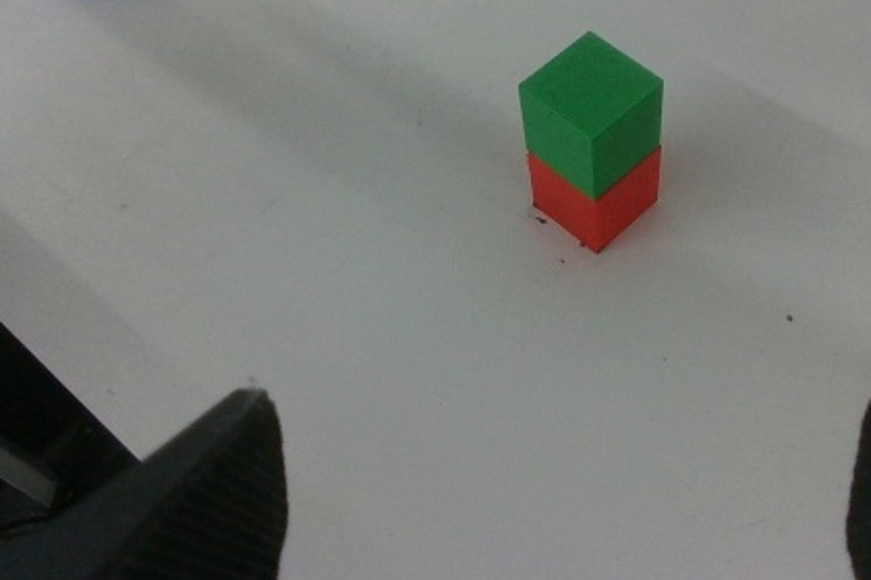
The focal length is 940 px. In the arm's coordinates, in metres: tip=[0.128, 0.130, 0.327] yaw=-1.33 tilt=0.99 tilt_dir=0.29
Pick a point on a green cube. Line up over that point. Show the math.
Green cube: at (589, 98)
Going straight down, the gripper lands: below the image
Error right in the image ≈ 0.012 m
Error up in the image ≈ 0.257 m
Image right, in the arm's axes = (cos(yaw), sin(yaw)) = (cos(-1.33), sin(-1.33)) = (0.238, -0.971)
Image up, in the arm's axes = (-sin(yaw), cos(yaw)) = (0.971, 0.238)
Move = error right × image right + error up × image up = 0.012 × (0.238, -0.971) + 0.257 × (0.971, 0.238) = (0.252, 0.050) m
Goal = tip + move = (0.128, 0.130) + (0.252, 0.050) = (0.380, 0.180) m
Length of the move = √(0.252² + 0.050²) = 0.257 m
Lined up before moving (within 0.02 m)? 0.257 ≥ 0.02, so no
